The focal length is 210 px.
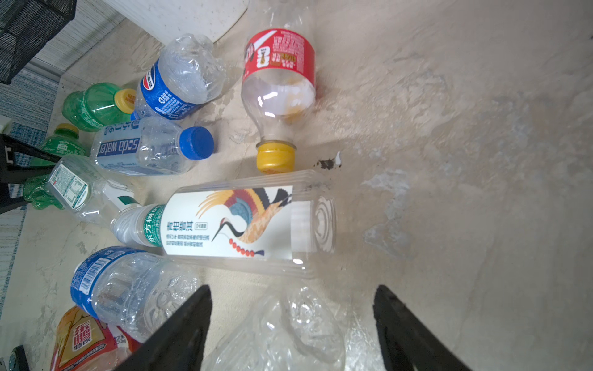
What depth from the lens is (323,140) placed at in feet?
0.605

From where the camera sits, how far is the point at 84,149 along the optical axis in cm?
35.8

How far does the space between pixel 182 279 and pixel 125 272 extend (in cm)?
4.7

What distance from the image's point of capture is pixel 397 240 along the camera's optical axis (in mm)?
145

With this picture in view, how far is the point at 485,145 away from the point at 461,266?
0.073 metres

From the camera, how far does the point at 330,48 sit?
0.655 feet

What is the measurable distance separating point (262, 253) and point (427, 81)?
0.163m

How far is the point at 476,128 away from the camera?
0.449 ft

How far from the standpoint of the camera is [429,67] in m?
0.157

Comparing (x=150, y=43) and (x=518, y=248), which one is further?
(x=150, y=43)

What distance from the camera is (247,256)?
12.2cm

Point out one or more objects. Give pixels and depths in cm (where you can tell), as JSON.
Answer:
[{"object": "crumpled clear bottle", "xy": [289, 334]}, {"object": "cream crane-label bottle", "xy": [244, 221], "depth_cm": 12.5}]

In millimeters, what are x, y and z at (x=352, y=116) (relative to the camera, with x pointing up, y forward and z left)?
(53, 177, -50)

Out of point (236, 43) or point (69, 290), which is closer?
point (236, 43)

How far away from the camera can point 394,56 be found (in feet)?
0.560

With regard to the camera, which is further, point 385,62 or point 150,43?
point 150,43

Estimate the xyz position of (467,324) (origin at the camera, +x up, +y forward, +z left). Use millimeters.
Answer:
(-77, 121, -101)
